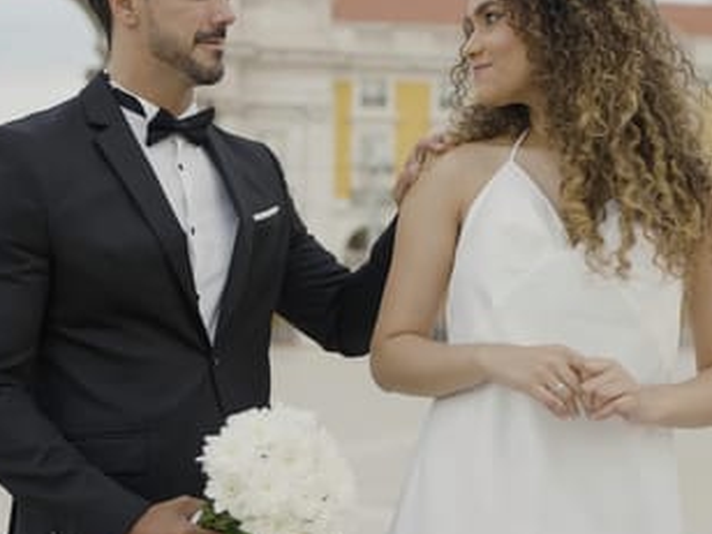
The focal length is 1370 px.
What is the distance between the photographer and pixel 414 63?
45.2 metres

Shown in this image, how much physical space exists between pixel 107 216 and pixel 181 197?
176 millimetres

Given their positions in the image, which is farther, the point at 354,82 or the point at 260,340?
the point at 354,82

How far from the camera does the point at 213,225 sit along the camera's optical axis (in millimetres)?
2506

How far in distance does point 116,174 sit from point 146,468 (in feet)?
1.66

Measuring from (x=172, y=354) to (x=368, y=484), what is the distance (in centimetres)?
759

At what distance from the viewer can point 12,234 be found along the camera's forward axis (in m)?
2.28

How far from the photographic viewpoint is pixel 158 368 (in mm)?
2366

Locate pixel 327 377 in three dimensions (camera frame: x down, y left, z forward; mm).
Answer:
(1953, 506, 24222)

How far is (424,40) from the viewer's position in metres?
45.6

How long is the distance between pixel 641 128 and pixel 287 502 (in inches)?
35.9

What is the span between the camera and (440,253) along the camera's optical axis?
235cm

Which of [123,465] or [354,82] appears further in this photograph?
[354,82]

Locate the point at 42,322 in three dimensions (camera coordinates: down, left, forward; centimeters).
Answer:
(9, 53, 235)

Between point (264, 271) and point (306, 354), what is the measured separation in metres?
34.3

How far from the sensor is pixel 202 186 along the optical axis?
2.52 metres

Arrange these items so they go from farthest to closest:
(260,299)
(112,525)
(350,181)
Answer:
(350,181) → (260,299) → (112,525)

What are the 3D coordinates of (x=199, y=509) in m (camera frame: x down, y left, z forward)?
(0.37, 0.24, 2.12)

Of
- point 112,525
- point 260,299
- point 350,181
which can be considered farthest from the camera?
point 350,181

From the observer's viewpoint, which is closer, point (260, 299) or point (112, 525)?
point (112, 525)

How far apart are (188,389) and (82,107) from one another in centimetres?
55

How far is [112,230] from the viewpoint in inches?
91.8

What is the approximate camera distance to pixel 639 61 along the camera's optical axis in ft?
7.69
